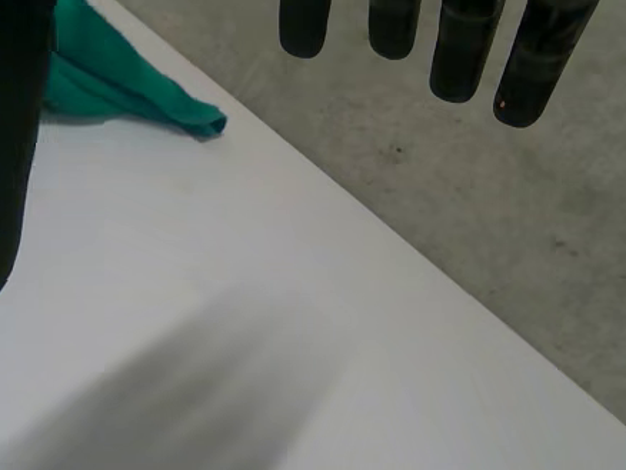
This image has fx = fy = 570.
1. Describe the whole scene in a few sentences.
A smooth white surface fills much of the view, with a green cloth lying on it at the upper left. Beyond its straight diagonal edge is a mottled grey surface. Black fingers come in from the top and left, and a soft shadow falls across the lower left.
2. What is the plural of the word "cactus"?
Cacti or cactuses
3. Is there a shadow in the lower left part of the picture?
Yes, a soft, blurry shadow falls there.
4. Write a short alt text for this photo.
Black robot fingers reach over a white surface with a green cloth near one edge of the view.
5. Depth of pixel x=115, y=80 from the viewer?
roughly 471 millimetres
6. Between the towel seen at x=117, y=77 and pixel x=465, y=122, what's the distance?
roughly 365 millimetres
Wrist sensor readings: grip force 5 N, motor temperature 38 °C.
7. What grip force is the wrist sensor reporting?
5 N
